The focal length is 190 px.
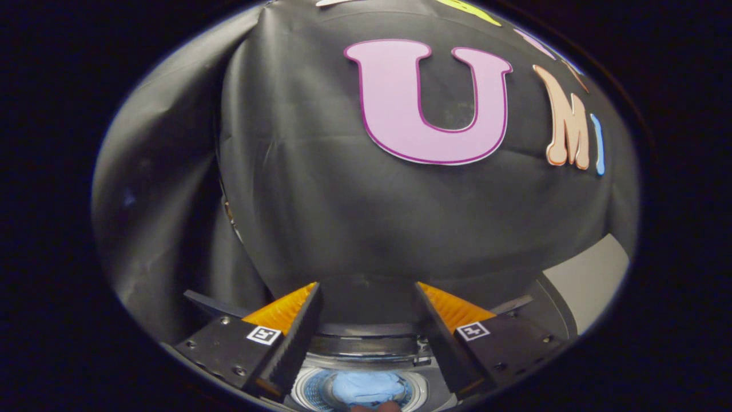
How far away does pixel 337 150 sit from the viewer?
27.9 cm

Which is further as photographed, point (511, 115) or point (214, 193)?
point (214, 193)

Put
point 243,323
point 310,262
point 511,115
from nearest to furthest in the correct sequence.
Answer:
point 243,323 < point 511,115 < point 310,262

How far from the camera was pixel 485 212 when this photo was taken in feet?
1.013

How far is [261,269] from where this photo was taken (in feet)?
1.072

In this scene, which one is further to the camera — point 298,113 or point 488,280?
point 488,280

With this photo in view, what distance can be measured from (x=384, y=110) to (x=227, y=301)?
1.589 ft

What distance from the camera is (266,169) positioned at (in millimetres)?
271

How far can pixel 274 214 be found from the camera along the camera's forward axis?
308 mm

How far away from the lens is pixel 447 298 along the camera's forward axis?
11.3cm

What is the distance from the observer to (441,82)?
0.684ft

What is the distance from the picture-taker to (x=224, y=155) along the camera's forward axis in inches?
9.02

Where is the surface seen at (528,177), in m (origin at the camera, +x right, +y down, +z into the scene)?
(0.311, -0.081, 0.263)

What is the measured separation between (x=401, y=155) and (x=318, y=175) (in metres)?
0.140

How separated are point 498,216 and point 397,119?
0.913 ft

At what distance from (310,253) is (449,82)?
440 millimetres

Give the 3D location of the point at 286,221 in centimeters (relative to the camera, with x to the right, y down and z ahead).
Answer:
(-15.5, 1.6, 32.5)

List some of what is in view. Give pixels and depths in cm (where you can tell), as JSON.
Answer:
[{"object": "small square black-and-white marker", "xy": [263, 335], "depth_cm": 6.0}, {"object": "flat plate", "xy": [223, 349]}]
